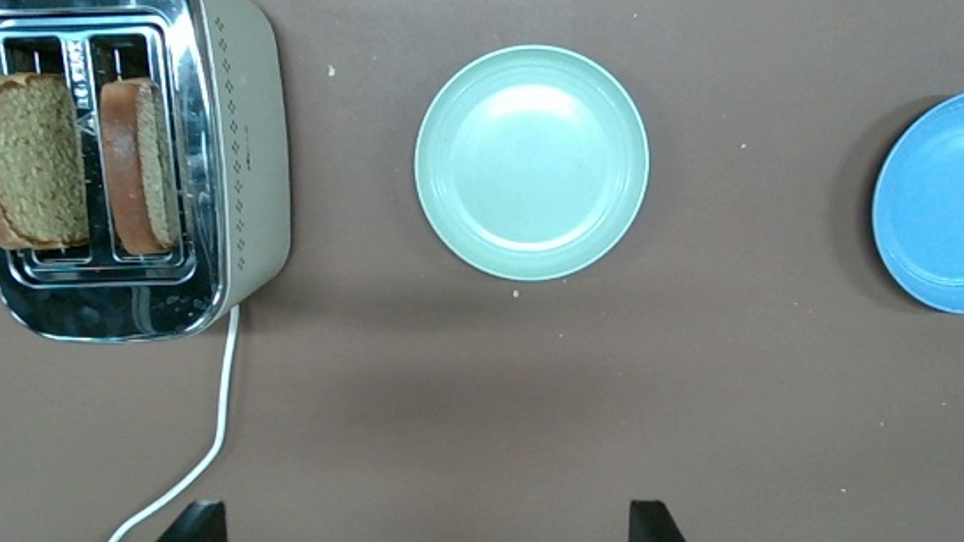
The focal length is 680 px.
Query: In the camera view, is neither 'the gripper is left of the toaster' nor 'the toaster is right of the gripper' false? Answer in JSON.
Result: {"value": "no"}
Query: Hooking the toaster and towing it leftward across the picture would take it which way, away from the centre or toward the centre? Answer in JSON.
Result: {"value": "away from the centre"}
